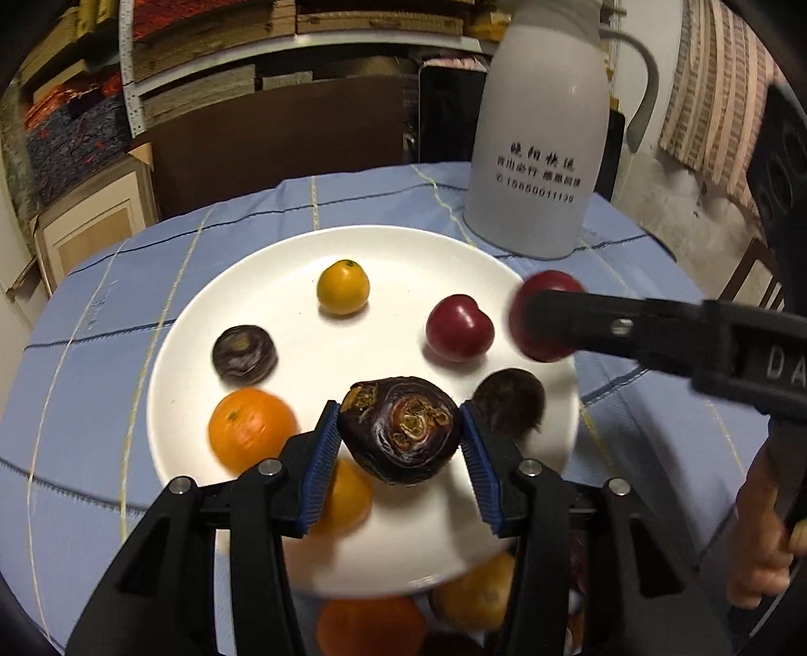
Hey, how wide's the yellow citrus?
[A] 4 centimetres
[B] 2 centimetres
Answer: [A] 4 centimetres
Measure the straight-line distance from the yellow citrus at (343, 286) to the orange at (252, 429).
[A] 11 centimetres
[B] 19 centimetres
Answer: [A] 11 centimetres
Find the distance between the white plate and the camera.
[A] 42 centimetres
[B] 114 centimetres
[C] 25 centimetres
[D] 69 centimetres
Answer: [C] 25 centimetres
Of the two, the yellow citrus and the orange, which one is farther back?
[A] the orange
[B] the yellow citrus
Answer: [B] the yellow citrus
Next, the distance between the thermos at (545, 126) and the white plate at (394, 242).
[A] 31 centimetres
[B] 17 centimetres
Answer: [B] 17 centimetres
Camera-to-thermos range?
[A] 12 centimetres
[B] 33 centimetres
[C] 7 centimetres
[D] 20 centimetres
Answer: [D] 20 centimetres
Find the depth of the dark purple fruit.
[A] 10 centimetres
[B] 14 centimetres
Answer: [A] 10 centimetres
